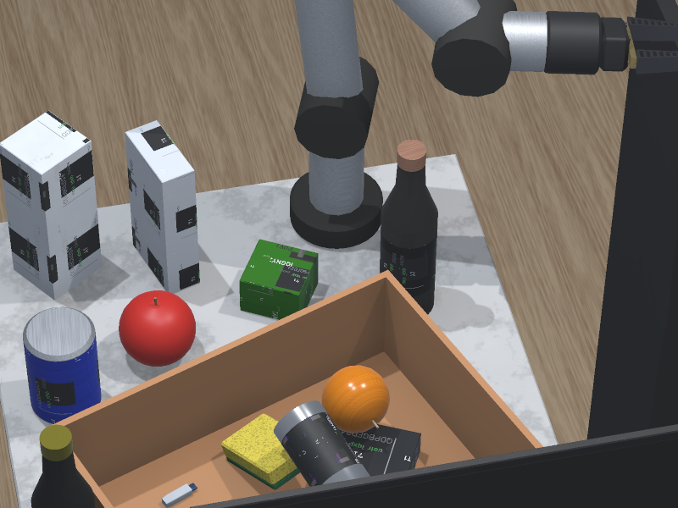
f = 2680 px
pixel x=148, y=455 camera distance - 2.75 m
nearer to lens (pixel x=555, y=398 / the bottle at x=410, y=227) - the bottle at x=410, y=227
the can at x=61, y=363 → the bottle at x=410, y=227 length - 0.39 m
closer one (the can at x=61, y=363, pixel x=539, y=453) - pixel x=539, y=453
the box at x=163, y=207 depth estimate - 2.82 m
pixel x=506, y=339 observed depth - 2.88 m
